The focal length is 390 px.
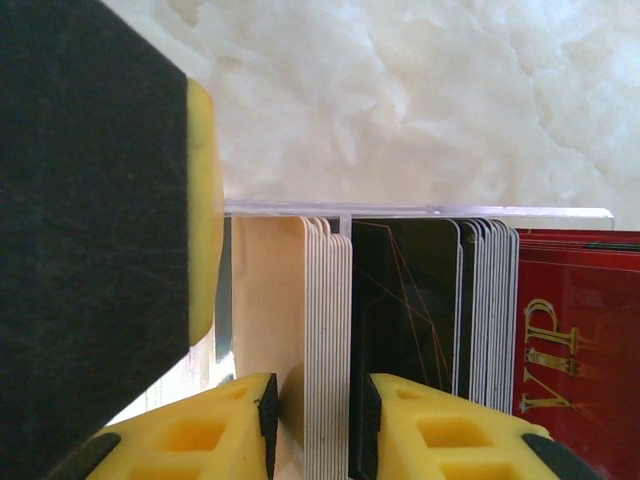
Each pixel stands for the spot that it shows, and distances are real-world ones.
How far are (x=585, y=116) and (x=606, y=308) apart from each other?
12.7 centimetres

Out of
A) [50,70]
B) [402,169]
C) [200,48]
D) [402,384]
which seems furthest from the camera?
[402,169]

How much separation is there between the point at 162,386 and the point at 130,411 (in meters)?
0.013

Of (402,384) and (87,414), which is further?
(402,384)

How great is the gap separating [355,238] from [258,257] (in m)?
0.025

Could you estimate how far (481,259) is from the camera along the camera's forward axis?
0.082 metres

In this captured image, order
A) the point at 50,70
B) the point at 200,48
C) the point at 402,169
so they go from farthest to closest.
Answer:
1. the point at 402,169
2. the point at 200,48
3. the point at 50,70

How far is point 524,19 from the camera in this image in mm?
161

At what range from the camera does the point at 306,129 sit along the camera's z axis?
0.139 metres

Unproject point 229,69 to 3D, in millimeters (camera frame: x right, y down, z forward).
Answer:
(-30, -59, 131)

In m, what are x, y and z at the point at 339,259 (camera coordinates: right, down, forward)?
(0.004, 0.003, 0.085)

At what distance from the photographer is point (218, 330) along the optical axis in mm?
134

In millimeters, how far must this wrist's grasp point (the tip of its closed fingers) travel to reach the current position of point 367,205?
75

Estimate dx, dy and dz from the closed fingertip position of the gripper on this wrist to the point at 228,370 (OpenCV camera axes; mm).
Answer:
(-32, 8, 43)

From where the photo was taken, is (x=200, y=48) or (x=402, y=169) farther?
(x=402, y=169)

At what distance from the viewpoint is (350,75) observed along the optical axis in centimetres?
14.2

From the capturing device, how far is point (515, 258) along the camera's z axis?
8.6 centimetres

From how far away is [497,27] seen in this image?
158 millimetres

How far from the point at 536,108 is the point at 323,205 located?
10.3 cm

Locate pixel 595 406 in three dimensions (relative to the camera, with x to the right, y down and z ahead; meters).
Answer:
(0.060, 0.035, 0.085)

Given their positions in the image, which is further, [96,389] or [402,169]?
[402,169]

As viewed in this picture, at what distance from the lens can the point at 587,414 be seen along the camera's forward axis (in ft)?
0.283

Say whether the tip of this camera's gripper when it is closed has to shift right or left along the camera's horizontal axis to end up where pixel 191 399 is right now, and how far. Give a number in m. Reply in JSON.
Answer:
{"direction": "left", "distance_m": 0.026}

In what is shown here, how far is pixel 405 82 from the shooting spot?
0.148 meters

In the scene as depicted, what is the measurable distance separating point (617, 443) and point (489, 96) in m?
0.127

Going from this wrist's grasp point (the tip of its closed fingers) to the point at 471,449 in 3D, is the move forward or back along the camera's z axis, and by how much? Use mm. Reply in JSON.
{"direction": "back", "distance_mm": 34}

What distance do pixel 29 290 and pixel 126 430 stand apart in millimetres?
39
